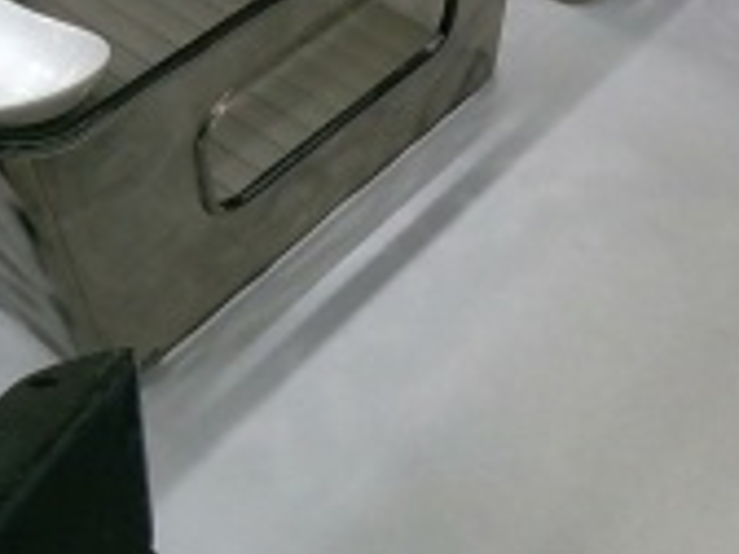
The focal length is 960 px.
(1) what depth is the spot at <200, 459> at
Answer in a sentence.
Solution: The spot at <200, 459> sits about 20.6 cm away.
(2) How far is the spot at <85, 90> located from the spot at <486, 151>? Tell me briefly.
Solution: Somewhere around 10.6 cm.
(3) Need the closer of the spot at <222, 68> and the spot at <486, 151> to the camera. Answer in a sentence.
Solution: The spot at <222, 68> sits closer.
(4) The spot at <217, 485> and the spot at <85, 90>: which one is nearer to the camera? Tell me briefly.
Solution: Should be the spot at <217, 485>.
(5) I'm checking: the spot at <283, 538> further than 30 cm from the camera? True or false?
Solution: false
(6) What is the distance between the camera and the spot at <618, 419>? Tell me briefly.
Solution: 21.3 cm or so.
